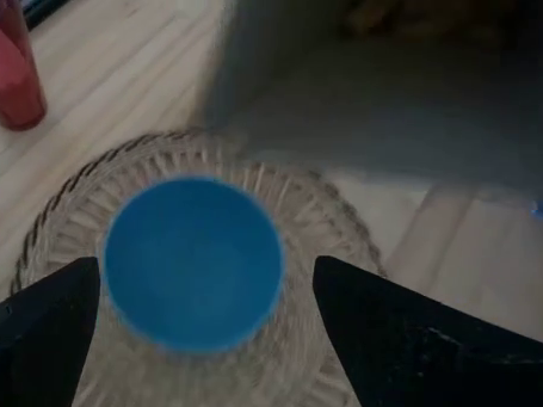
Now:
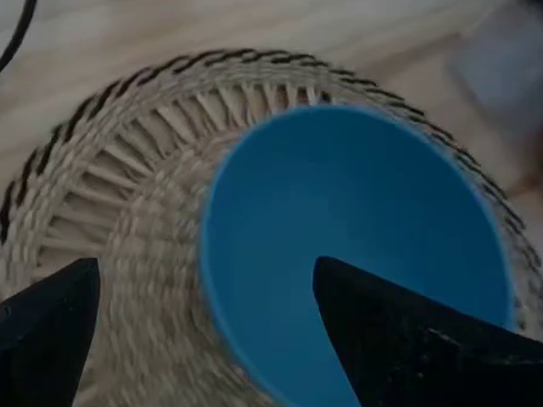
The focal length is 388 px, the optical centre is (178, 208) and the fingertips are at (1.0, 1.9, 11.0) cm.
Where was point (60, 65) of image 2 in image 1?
[2, 221]
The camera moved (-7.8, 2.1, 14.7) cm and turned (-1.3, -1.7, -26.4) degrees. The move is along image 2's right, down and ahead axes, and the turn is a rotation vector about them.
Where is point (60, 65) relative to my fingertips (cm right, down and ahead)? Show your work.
Match in image 1: (2, 221)
Lens distortion: small
With the camera's turn undone = (2, 221) rotated by (1.3, 1.7, 26.4) degrees = (29, 136)
Disparity in y = 136 - 65 = 71 px
Pixels from centre = 136 - 208 = -72 px
Depth = (focal length × move down - pixels from centre × move ahead) / disparity = (388 × 2.1 - (-72) × 14.7) / 71 = (814.8 - (-1058.4)) / 71 = 1873.2 / 71 = 26.4 cm
Right of the camera = (x - centre x) × depth / focal length = (60 - 178) × 26.4 / 388 = -8.0 cm
Down from the camera = (y - centre y) × depth / focal length = (65 - 208) × 26.4 / 388 = -9.7 cm
Offset = (right, down, depth) - fingertips = (-8.0, -9.7, 26.4) - (1.0, 1.9, 11.0) = (-9.0, -11.6, 15.4) cm
If I closed now, would that point be between the fingertips? no
